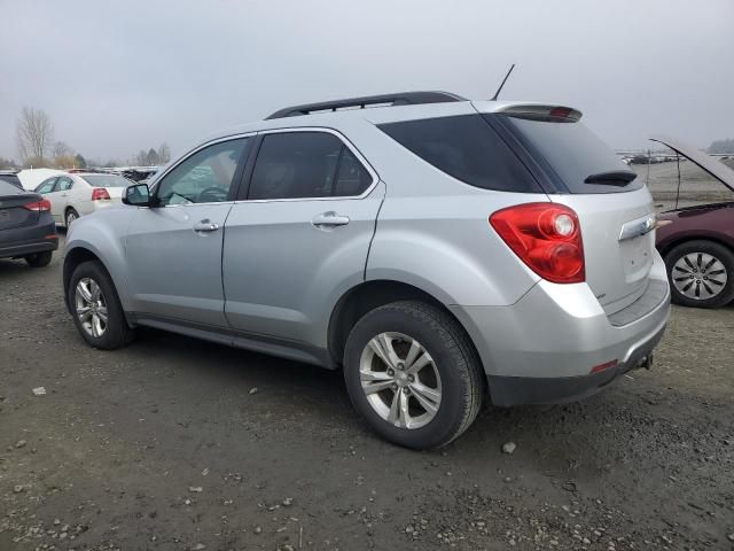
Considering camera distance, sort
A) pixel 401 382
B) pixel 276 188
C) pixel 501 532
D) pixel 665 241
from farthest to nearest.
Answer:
pixel 665 241 → pixel 276 188 → pixel 401 382 → pixel 501 532

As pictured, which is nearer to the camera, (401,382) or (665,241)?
(401,382)

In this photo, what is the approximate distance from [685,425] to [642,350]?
2.55 feet

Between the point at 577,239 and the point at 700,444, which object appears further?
the point at 700,444

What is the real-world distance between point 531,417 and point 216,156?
2651 millimetres

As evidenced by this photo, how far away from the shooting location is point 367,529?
92.1 inches

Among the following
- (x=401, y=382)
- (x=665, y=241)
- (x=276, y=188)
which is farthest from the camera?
(x=665, y=241)

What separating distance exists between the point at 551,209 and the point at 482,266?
15.2 inches

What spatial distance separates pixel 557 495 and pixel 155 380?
9.21 ft

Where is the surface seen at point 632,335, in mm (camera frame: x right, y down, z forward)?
(1241, 281, 2621)

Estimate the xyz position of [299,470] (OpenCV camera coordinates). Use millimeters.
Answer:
(-335, 970, 2797)

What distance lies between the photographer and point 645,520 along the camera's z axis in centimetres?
234

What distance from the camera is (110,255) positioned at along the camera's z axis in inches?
172

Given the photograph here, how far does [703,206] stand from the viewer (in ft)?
19.2

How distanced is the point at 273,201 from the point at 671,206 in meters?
12.1

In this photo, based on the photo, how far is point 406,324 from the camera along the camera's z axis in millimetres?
2760

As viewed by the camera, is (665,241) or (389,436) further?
(665,241)

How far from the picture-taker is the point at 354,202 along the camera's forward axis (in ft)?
9.77

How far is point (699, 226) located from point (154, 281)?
502cm

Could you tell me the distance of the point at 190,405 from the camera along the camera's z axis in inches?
141

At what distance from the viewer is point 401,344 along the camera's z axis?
9.50 ft

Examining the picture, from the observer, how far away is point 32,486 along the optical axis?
106 inches

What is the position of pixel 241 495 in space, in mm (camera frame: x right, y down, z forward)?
(-580, 1014, 2588)
